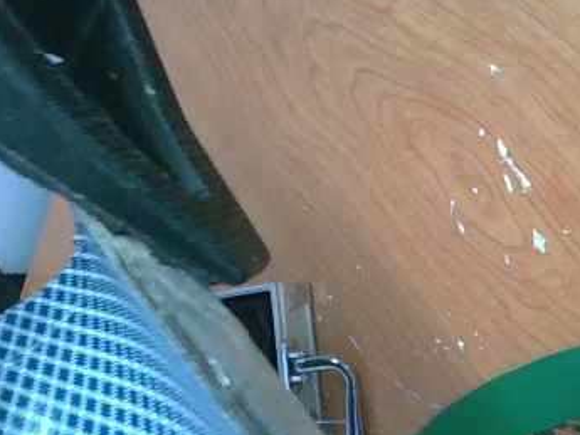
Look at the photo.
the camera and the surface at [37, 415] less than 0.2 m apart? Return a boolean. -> true
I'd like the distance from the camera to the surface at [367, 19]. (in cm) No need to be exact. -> 42 cm
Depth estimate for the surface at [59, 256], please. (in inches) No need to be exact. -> 31 in
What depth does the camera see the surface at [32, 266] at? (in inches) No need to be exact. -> 34 in
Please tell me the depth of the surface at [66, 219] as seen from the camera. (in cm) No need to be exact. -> 77 cm
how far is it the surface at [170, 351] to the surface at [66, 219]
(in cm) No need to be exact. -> 72 cm
